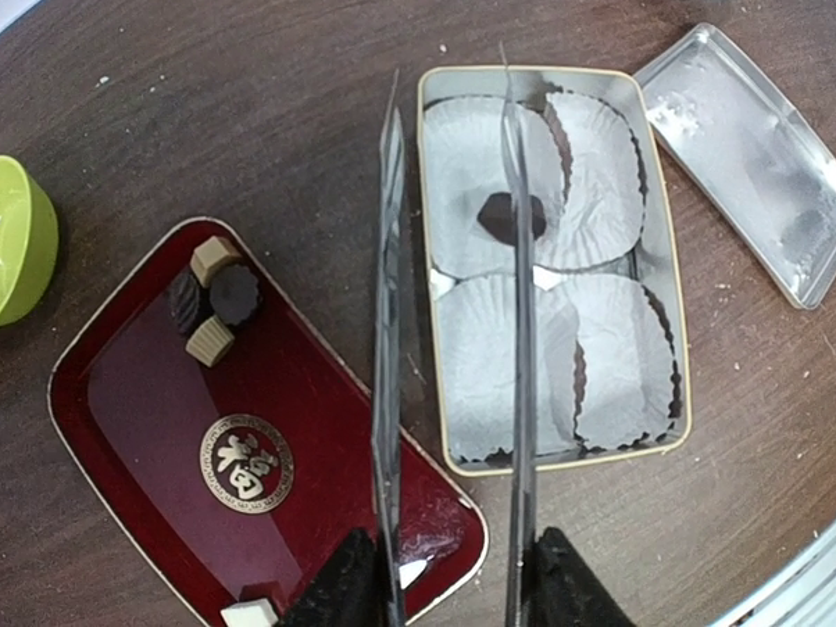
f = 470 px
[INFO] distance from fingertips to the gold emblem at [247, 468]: 17.6 centimetres
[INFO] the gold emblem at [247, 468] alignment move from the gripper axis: left: 11.1 centimetres, down: 8.6 centimetres
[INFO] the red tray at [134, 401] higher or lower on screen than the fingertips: higher
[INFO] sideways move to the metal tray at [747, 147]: right: 20.2 centimetres
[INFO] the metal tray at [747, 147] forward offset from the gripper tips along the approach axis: 22.5 centimetres
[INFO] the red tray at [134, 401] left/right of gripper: left
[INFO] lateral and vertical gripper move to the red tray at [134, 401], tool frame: left: 18.6 centimetres, down: 5.7 centimetres
